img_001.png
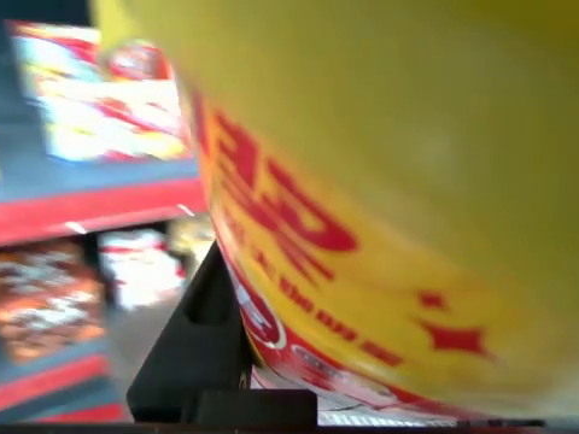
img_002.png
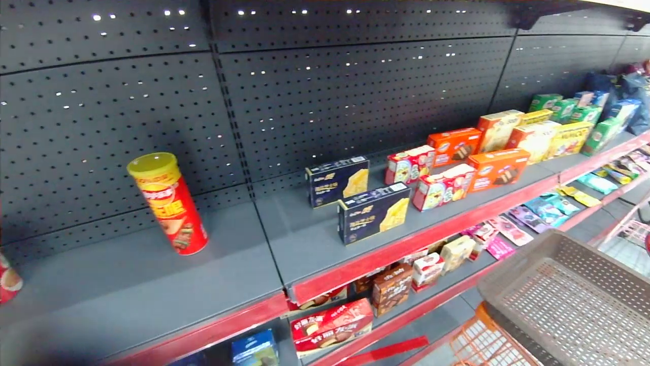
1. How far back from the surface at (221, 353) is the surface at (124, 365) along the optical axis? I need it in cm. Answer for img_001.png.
Roughly 32.6 centimetres.
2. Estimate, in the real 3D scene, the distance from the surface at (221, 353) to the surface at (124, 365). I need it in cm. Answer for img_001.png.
Roughly 37.9 centimetres.
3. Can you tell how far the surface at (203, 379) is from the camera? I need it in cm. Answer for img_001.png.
Roughly 7.4 centimetres.
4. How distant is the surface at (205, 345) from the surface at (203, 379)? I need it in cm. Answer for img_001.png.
Roughly 0.7 centimetres.
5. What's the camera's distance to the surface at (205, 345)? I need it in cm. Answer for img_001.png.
Roughly 8.0 centimetres.
